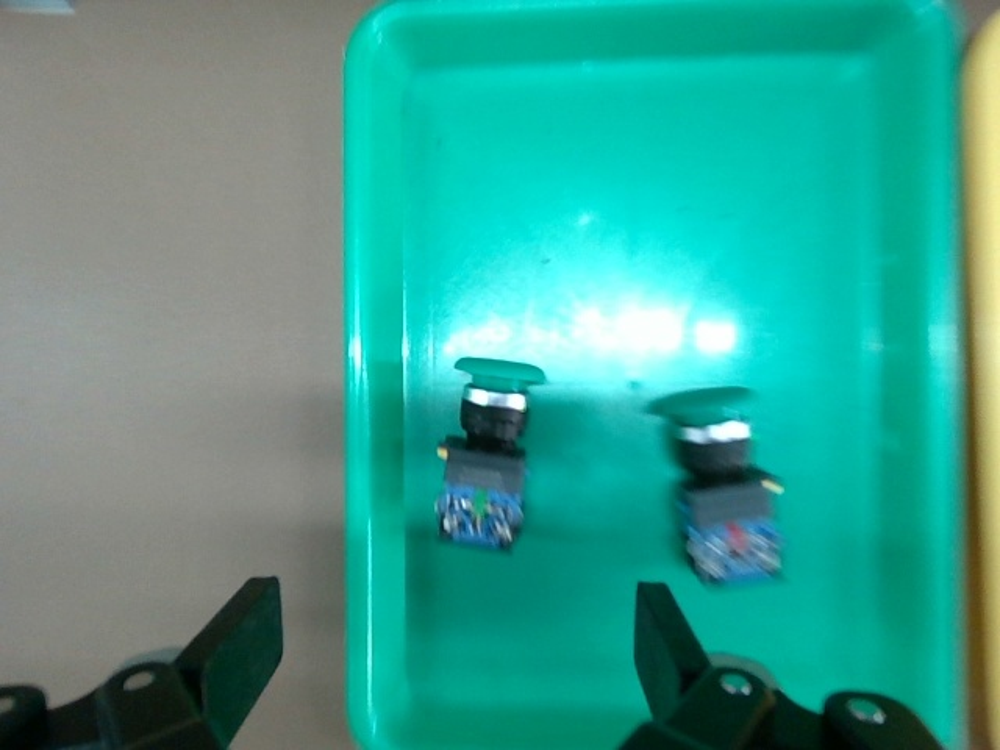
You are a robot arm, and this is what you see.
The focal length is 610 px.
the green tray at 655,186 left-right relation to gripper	Right.
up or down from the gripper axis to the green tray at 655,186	Up.
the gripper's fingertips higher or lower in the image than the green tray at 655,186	Lower.
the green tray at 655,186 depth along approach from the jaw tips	0.126 m.
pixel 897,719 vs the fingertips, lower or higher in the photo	Lower.
